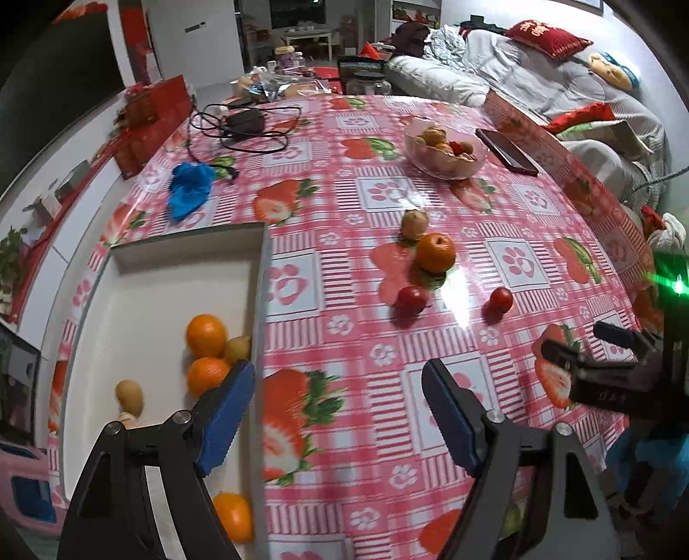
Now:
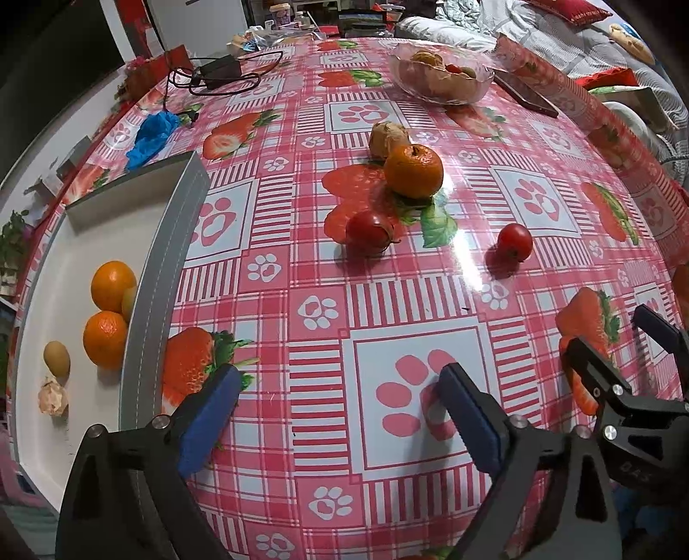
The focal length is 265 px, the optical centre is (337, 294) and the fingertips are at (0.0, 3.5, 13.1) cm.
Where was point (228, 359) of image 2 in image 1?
[323, 390]
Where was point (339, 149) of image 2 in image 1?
[376, 228]
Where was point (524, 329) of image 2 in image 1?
[509, 356]
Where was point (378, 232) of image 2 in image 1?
[418, 301]
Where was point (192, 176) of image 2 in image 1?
[267, 246]
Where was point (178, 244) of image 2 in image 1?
[263, 304]
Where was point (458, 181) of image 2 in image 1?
[462, 255]
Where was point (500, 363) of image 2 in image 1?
[495, 379]
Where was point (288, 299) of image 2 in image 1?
[361, 346]
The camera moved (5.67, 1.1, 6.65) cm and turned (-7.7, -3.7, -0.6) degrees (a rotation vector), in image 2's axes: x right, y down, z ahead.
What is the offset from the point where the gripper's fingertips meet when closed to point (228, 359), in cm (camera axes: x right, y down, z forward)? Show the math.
Match in image 1: (323, 390)
Lens distortion: small
Corrected for the turn = (323, 390) rotated by (7.7, 3.7, 0.6) degrees = (340, 351)
Disparity in x = 340 − 228 = 112 px
Pixels from centre = 340 − 337 = 3 px
Depth = (focal length × move right − pixels from centre × move ahead) / disparity = (265 × 5.67 − 3 × 6.65) / 112 = (1502.55 − 19.95) / 112 = 1482.6 / 112 = 13.2 cm
Right of the camera ≈ -5.9 cm
Down from the camera ≈ 3.5 cm
Offset = (right, down, depth) − fingertips = (-5.9, 3.5, 13.2) − (0.0, 3.5, 13.1) = (-5.9, 0.0, 0.1) cm
If I closed now, would that point be between the fingertips? no
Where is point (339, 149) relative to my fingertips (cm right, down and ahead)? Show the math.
Match in image 1: (376, 228)
Lens distortion: significant, but it mostly cancels in the depth
Corrected for the turn = (376, 228) rotated by (7.7, 3.7, 0.6) degrees = (397, 188)
Disparity in x = 397 − 339 = 58 px
Pixels from centre = 397 − 337 = 60 px
Depth = (focal length × move right − pixels from centre × move ahead) / disparity = (265 × 5.67 − 60 × 6.65) / 58 = (1502.55 − 399) / 58 = 1103.55 / 58 = 19.0 cm
Right of the camera ≈ 0.2 cm
Down from the camera ≈ -11.6 cm
Offset = (right, down, depth) − fingertips = (0.2, -11.6, 19.0) − (0.0, 3.5, 13.1) = (0.2, -15.1, 5.9) cm
If I closed now, would that point be between the fingertips? no
